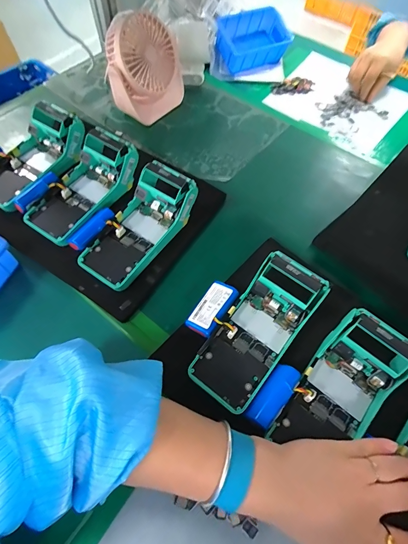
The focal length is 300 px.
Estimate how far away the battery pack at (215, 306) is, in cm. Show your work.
Opposite edges: (228, 285), (195, 331)
Actual size ≈ 6.7 cm
Size in the image = sqrt((228 - 195)^2 + (331 - 285)^2) = 57 px
Distance from the camera = focal length * actual size / size in the image = 300 * 6.7 / 57 = 35.3 cm
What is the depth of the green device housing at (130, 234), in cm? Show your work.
Opposite edges: (180, 172), (100, 282)
Actual size ≈ 17.5 cm
Size in the image = sqrt((180 - 100)^2 + (282 - 172)^2) = 136 px
Distance from the camera = focal length * actual size / size in the image = 300 * 17.5 / 136 = 38.6 cm
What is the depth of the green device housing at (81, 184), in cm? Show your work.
Opposite edges: (126, 140), (49, 240)
Actual size ≈ 17.8 cm
Size in the image = sqrt((126 - 49)^2 + (240 - 140)^2) = 126 px
Distance from the camera = focal length * actual size / size in the image = 300 * 17.8 / 126 = 42.4 cm
